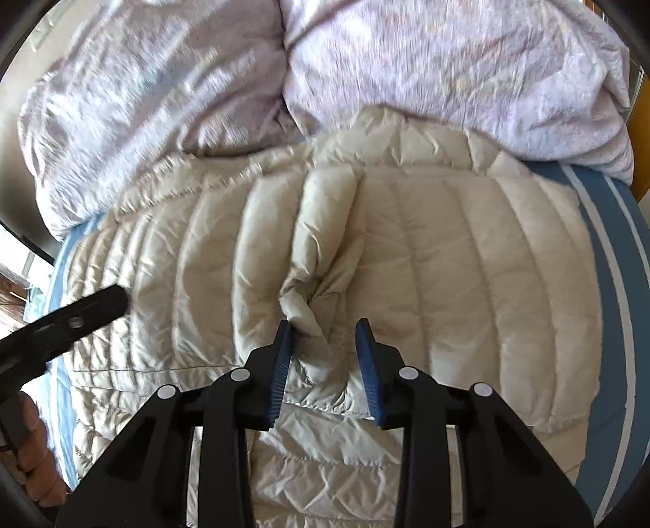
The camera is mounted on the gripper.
- For this image, determine the depth of the point at (463,248). Use mm. Number only.
= 149
- Give a pixel on the jacket, and its distance along the optical axis in mm. (Use NOT_FOUND if it's out of view.)
= (447,264), 147 millimetres
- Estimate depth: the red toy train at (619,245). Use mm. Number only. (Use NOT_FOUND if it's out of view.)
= NOT_FOUND
